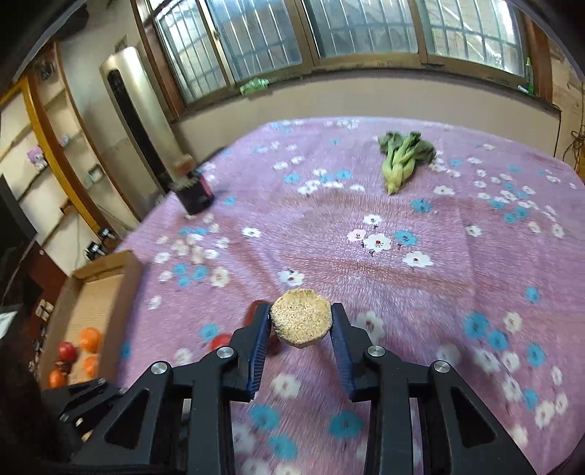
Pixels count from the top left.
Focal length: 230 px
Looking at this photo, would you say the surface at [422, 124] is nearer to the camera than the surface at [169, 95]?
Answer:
Yes
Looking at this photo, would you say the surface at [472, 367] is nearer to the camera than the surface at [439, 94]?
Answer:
Yes
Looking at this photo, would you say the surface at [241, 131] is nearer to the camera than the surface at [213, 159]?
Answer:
No
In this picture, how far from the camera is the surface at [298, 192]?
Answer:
302 millimetres
